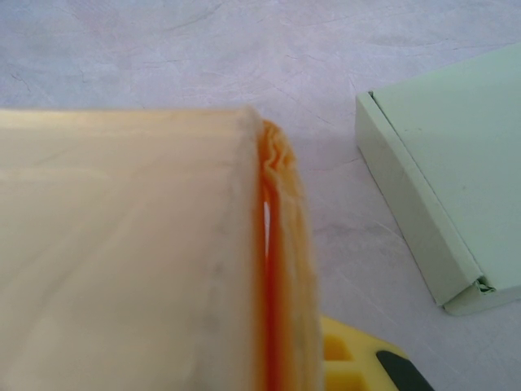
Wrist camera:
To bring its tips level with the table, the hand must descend 2.6 inches.
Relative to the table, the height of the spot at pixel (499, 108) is 1.6 inches.
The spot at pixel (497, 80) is 1.6 inches above the table.
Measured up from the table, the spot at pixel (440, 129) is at 1.6 inches.
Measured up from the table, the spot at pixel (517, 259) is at 1.6 inches.
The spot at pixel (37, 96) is 0.0 inches above the table.
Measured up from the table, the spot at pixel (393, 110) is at 1.6 inches.
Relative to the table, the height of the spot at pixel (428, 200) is 1.6 inches.
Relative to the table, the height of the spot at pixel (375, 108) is 1.6 inches.
